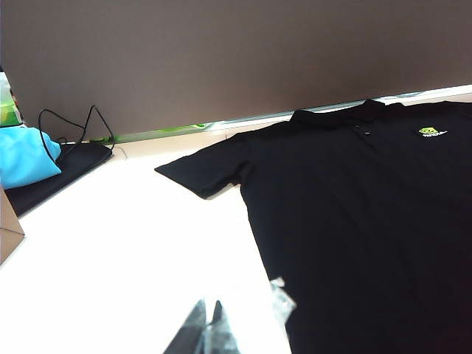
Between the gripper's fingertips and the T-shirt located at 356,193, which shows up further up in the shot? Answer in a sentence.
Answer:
In the shot, the T-shirt located at 356,193 appears further up.
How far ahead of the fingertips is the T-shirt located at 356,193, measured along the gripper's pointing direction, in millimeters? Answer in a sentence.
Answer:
The approach-axis offset between the TCP and the T-shirt located at 356,193 is 318 mm.
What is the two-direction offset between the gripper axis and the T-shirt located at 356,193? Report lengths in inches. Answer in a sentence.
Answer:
Aligning the claw with the T-shirt located at 356,193 in the gripper's frame takes 6.2 in right and 6.1 in down.
